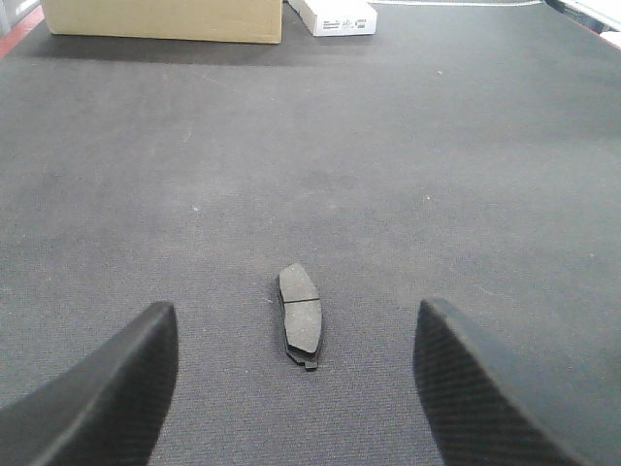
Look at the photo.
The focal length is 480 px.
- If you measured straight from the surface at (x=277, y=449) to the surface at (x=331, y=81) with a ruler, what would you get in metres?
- About 0.652 metres.
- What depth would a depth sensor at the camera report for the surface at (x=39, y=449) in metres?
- About 0.061 metres.
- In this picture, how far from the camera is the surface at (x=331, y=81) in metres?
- About 0.847 metres.
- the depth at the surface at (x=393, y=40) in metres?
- About 1.034 metres.
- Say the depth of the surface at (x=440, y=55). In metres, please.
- About 0.978 metres.
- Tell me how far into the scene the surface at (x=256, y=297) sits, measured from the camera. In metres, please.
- About 0.440 metres.
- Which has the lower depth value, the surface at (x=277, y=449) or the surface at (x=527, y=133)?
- The surface at (x=277, y=449).
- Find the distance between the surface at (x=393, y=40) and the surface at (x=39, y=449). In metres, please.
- About 1.077 metres.
